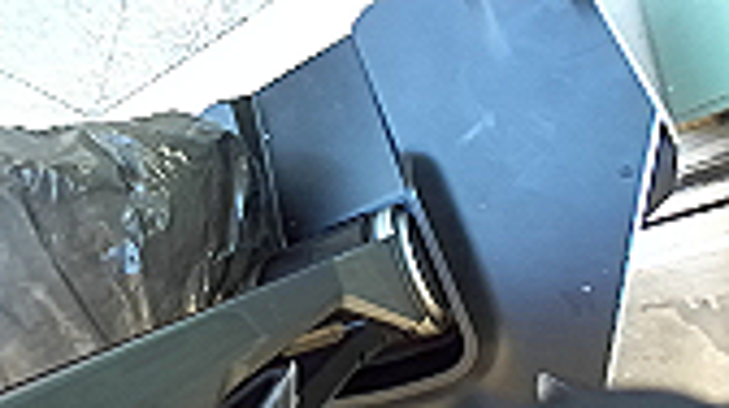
Pixel column 492, row 54 is how far from the camera in centimeters? No need to be exact. Just the number.
41
Pixel column 41, row 84 is how far from the camera in centimeters? No need to be exact. Just the number.
99
Pixel column 453, row 319 is how far from the camera in centimeters? No need to be exact. Just the number.
36
Pixel column 527, row 266 is how far from the camera in centimeters? No need to be exact. Just the number.
36
Pixel column 88, row 62 is how far from the camera in centimeters? No need to be exact. Just the number.
94
Pixel column 362, row 136 is how far from the camera in centimeters? No need to be exact. Just the number.
48
